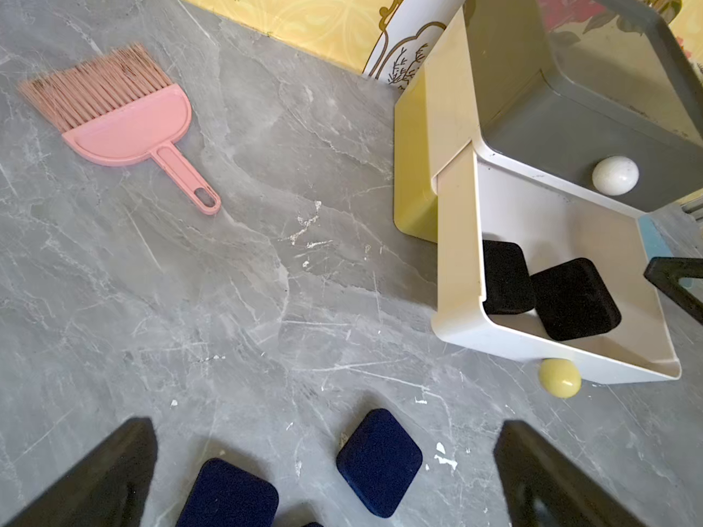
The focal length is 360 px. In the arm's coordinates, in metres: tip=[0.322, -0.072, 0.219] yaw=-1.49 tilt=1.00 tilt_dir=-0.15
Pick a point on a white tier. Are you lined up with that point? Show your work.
White tier: pixel (461, 269)
Spot straight below the gripper: (221, 440)
Error right in the picture ≈ 0.158 m
Error up in the picture ≈ 0.112 m
Picture right, in the arm's axes = (cos(yaw), sin(yaw)) = (cos(-1.49), sin(-1.49)) = (0.081, -0.997)
Picture up, in the arm's axes = (-sin(yaw), cos(yaw)) = (0.997, 0.081)
Move = error right * picture right + error up * picture up = 0.158 * (0.081, -0.997) + 0.112 * (0.997, 0.081) = (0.124, -0.148) m
New position = tip + move = (0.322, -0.072) + (0.124, -0.148) = (0.446, -0.220) m
Distance to move = sqrt(0.124^2 + (-0.148)^2) = 0.193 m
Lined up (within 0.02 m)? 0.193 >= 0.02, so no
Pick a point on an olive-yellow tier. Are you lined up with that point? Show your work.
Olive-yellow tier: pixel (412, 163)
Spot straight below the gripper: (221, 440)
Error right in the picture ≈ 0.175 m
Error up in the picture ≈ 0.262 m
Picture right, in the arm's axes = (cos(yaw), sin(yaw)) = (cos(-1.49), sin(-1.49)) = (0.081, -0.997)
Picture up, in the arm's axes = (-sin(yaw), cos(yaw)) = (0.997, 0.081)
Move = error right * picture right + error up * picture up = 0.175 * (0.081, -0.997) + 0.262 * (0.997, 0.081) = (0.275, -0.153) m
New position = tip + move = (0.322, -0.072) + (0.275, -0.153) = (0.597, -0.225) m
Distance to move = sqrt(0.275^2 + (-0.153)^2) = 0.315 m
Lined up (within 0.02 m)? 0.315 >= 0.02, so no
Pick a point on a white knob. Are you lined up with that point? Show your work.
White knob: pixel (615, 175)
Spot straight below the gripper: (221, 440)
Error right in the picture ≈ 0.263 m
Error up in the picture ≈ 0.174 m
Picture right, in the arm's axes = (cos(yaw), sin(yaw)) = (cos(-1.49), sin(-1.49)) = (0.081, -0.997)
Picture up, in the arm's axes = (-sin(yaw), cos(yaw)) = (0.997, 0.081)
Move = error right * picture right + error up * picture up = 0.263 * (0.081, -0.997) + 0.174 * (0.997, 0.081) = (0.195, -0.248) m
New position = tip + move = (0.322, -0.072) + (0.195, -0.248) = (0.517, -0.320) m
Distance to move = sqrt(0.195^2 + (-0.248)^2) = 0.315 m
Lined up (within 0.02 m)? 0.315 >= 0.02, so no
